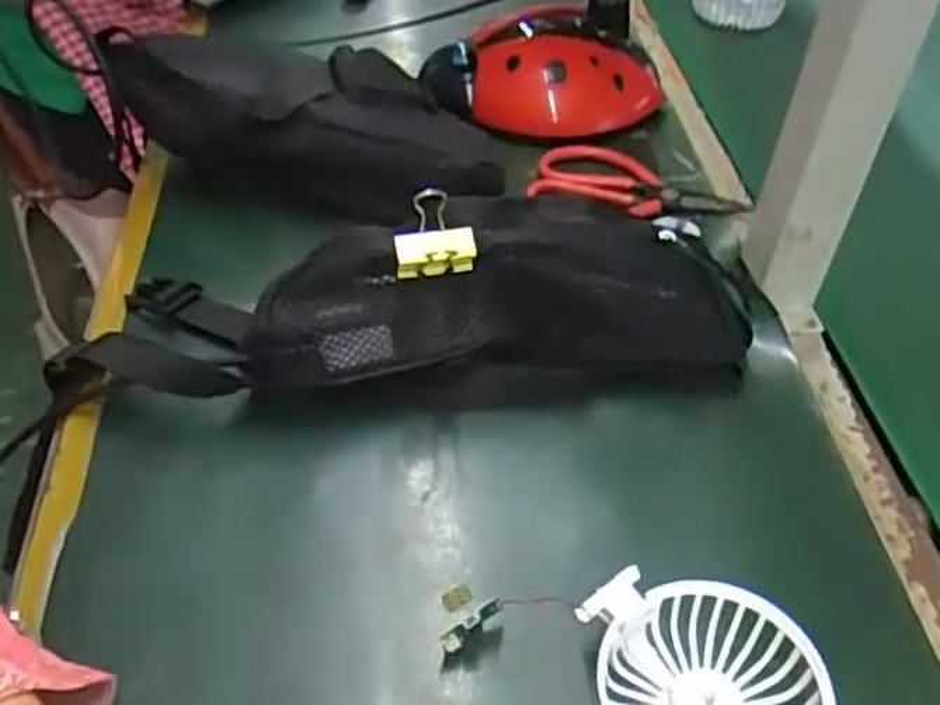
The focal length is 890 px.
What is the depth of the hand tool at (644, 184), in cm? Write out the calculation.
Edge pixels: (537, 166), (751, 207)
True span across the view ~ 15.3 cm
Span in pixels = sqrt((751 - 537)**2 + (207 - 166)**2) = 218 px
Distance from the camera = focal length * true span / span in pixels = 890 * 15.3 / 218 = 62.5 cm
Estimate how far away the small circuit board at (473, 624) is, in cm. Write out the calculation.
Edge pixels: (443, 652), (498, 597)
True span across the view ~ 3.4 cm
Span in pixels = sqrt((498 - 443)**2 + (652 - 597)**2) = 78 px
Distance from the camera = focal length * true span / span in pixels = 890 * 3.4 / 78 = 38.8 cm
